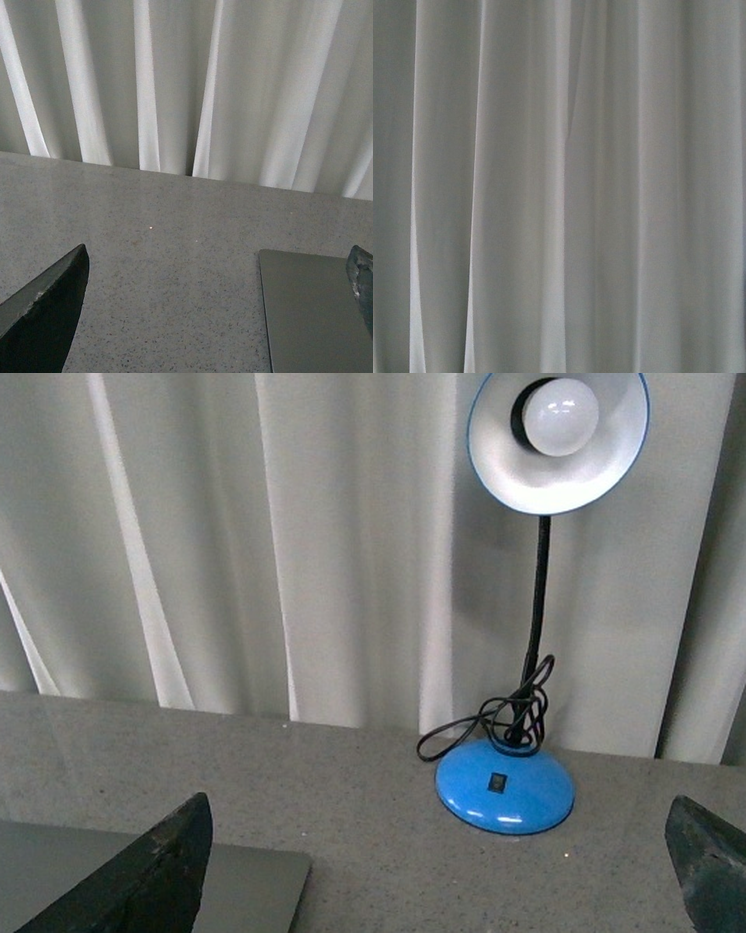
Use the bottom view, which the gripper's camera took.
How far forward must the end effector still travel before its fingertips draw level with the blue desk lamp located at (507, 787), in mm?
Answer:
331 mm
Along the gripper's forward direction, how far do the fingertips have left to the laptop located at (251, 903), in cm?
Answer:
21.0 cm
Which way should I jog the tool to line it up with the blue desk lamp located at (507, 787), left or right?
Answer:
Right
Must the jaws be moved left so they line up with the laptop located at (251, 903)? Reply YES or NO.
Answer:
YES
